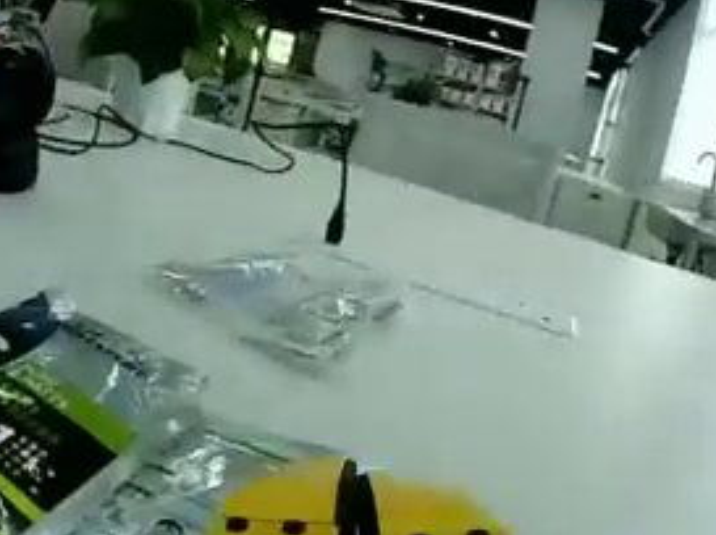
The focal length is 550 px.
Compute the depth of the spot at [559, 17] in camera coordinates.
469.4 cm
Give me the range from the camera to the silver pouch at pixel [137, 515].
18.3 cm
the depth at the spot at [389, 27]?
486.3 cm
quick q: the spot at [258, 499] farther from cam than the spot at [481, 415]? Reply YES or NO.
NO
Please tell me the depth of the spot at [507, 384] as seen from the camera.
36.6 cm
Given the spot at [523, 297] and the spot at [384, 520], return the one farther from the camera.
the spot at [523, 297]
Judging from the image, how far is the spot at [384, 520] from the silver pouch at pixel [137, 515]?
13.6 cm
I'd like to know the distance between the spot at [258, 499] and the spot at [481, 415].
24.9 cm
